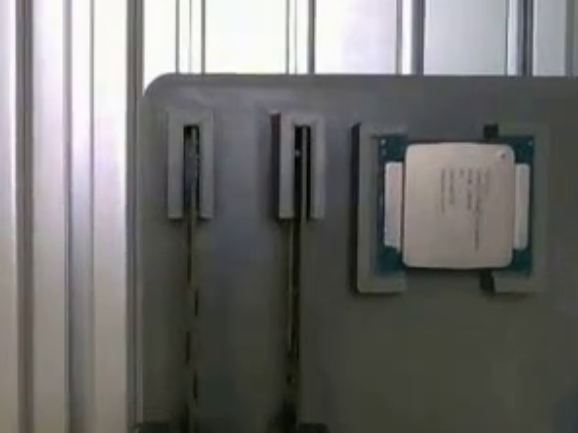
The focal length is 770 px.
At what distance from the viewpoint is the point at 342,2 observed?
0.282m

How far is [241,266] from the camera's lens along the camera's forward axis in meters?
0.272

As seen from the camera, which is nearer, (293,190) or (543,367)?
(293,190)

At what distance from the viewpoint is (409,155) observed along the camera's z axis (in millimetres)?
266

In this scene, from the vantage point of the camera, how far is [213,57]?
10.84 inches

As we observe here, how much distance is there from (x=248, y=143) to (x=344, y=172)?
3.5cm

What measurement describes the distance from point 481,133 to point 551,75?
0.037m

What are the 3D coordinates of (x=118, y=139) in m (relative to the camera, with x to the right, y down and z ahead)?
(-0.062, -0.028, 0.273)

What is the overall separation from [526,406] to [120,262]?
0.508ft

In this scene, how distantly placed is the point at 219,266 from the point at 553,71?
0.140 m

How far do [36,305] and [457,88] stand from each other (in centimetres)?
17.0

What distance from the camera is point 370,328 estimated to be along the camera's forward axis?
0.280 m

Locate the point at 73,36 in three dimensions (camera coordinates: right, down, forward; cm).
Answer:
(-7.8, -6.6, 27.0)

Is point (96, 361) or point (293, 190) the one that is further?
point (96, 361)

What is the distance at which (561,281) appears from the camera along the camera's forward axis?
290 mm

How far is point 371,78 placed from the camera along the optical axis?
0.278m

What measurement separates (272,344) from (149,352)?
44 mm

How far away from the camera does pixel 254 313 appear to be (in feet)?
0.898

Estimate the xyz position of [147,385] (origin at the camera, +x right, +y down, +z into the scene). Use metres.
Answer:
(-0.051, 0.060, 0.271)

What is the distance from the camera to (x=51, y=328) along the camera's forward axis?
272mm
